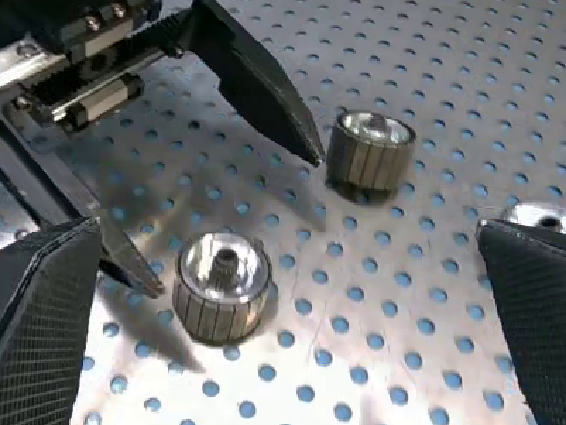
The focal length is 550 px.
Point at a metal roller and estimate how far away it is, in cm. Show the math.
Location: (371, 144)
Edge pixels: (331, 141), (407, 160)
Size in the image = √((407 - 331)² + (160 - 141)²) = 78 px
Physical size ≈ 3.5 cm
Distance from the camera = focal length × physical size / size in the image = 550 × 3.5 / 78 = 24.7 cm
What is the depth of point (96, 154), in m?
0.268
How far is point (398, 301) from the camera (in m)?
0.217
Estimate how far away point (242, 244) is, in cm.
21.6
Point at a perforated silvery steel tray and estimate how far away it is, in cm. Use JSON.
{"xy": [369, 405], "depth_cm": 19.0}
